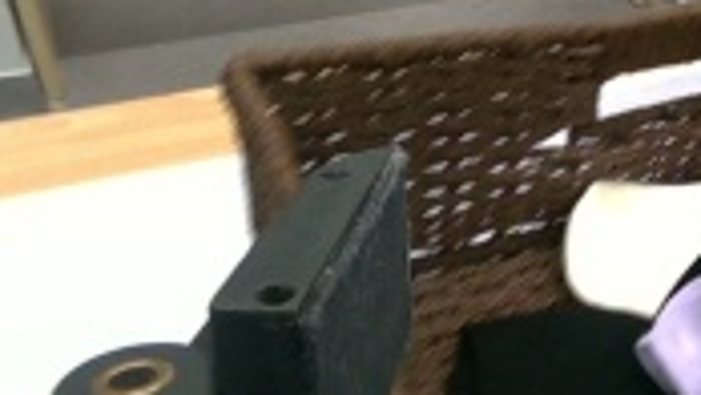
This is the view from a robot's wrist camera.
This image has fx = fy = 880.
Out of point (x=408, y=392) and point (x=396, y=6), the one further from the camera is point (x=396, y=6).
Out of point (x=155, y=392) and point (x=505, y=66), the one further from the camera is point (x=505, y=66).
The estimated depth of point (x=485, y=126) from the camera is 356 mm.
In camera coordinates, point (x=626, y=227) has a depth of 378 mm.
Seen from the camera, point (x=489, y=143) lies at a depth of 361 mm.
